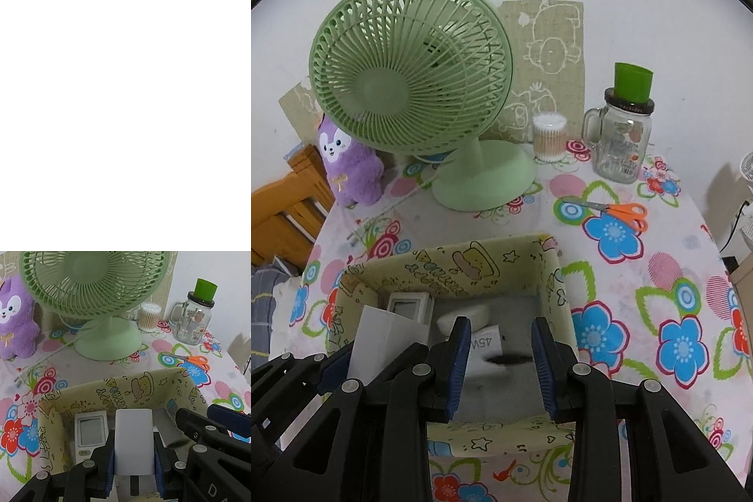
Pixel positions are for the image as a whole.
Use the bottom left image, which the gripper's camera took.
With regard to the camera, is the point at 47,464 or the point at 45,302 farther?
the point at 45,302

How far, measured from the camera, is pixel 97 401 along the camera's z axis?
0.192 metres

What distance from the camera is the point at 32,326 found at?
1.043 feet

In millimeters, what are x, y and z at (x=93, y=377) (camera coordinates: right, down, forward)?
(-66, 1, 309)

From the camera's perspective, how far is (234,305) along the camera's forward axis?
0.476 meters

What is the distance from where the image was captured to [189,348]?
1.300 ft

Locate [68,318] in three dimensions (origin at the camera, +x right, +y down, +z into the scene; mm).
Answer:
(-170, -174, 415)

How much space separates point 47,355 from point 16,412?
16.0 centimetres

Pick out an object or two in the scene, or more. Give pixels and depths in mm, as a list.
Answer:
- cotton-swab tub [149,318]: 392 mm
- green desk fan [93,269]: 156 mm
- purple plush [14,319]: 273 mm
- screen [90,433]: 178 mm
- flat white rectangular block [133,440]: 91 mm
- yellow cartoon-print storage box [130,387]: 196 mm

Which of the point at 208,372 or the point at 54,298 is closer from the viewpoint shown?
the point at 54,298

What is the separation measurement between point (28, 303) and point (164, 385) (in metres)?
0.347

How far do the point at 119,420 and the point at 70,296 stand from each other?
0.617ft

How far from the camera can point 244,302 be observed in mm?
463

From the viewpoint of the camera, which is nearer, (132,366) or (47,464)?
(47,464)

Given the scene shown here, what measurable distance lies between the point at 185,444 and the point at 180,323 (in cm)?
30.7

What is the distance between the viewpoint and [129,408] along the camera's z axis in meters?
0.226

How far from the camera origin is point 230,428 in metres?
0.105

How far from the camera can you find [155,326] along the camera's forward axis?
421 millimetres
